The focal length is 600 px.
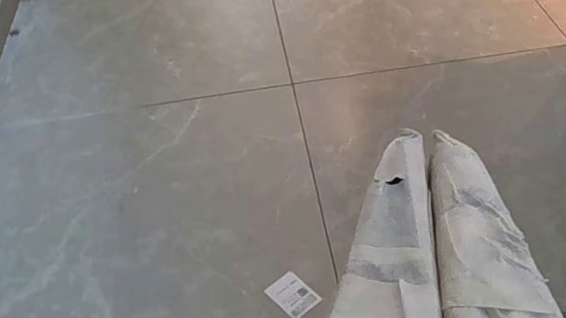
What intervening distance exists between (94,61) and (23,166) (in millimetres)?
326

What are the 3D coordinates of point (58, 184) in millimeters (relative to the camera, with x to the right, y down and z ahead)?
(-386, 47, 1113)

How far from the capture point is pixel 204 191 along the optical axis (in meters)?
1.061

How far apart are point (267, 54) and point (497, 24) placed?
0.537 metres

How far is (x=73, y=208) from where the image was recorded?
106.7cm

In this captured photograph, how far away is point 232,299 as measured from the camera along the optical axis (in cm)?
89.6

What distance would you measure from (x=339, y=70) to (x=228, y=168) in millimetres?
349

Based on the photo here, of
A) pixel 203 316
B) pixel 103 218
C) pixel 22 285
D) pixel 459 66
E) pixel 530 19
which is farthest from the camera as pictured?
pixel 530 19

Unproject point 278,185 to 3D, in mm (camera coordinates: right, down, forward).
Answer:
(-6, 48, 1054)

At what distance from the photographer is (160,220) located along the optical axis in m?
1.025

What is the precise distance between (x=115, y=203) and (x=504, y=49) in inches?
33.79

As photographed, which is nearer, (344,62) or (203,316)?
(203,316)

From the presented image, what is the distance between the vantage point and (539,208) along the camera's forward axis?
37.52 inches

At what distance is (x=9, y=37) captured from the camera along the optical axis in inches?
58.65

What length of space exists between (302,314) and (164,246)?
0.260 m

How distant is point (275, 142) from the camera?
3.722ft

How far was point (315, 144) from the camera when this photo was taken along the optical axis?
1119mm

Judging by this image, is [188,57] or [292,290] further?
[188,57]

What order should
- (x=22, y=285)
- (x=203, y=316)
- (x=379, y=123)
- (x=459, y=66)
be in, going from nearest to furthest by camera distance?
(x=203, y=316) → (x=22, y=285) → (x=379, y=123) → (x=459, y=66)

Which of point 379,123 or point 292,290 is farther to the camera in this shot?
point 379,123

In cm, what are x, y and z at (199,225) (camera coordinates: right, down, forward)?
(-13.3, 11.0, 100.5)

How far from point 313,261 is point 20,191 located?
535 millimetres

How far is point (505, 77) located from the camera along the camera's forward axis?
3.979ft
